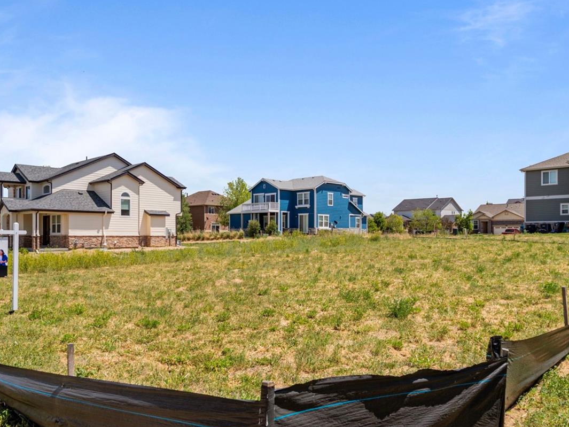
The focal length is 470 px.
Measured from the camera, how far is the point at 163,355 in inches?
294

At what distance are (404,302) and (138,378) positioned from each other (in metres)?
5.77

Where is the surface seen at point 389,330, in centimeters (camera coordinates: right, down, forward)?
(190, 212, 845)

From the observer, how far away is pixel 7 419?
16.9ft

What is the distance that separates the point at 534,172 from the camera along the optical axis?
41.9 metres

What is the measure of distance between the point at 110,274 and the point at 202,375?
12.8 m

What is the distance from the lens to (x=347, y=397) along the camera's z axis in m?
3.37

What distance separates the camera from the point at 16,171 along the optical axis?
41.2m

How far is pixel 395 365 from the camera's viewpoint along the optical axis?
6478 millimetres

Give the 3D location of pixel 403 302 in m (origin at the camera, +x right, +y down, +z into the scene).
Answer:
(2.51, 1.89, 9.85)

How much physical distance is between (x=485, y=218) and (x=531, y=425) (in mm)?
80365

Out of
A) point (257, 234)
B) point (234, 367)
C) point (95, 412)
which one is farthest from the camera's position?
point (257, 234)

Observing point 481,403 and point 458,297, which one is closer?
point 481,403

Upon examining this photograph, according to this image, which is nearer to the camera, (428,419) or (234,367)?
(428,419)

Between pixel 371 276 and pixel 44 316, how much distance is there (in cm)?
883

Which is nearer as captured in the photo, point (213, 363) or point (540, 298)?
point (213, 363)

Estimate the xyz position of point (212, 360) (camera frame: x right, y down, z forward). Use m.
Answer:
(-1.08, 2.23, 7.02)

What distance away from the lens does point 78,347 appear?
8.02 m

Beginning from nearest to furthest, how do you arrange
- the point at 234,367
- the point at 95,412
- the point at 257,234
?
the point at 95,412
the point at 234,367
the point at 257,234

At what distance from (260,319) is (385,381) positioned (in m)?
6.14

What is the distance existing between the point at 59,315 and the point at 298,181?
43159mm

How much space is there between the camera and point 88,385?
12.6 ft

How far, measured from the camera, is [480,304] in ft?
32.5
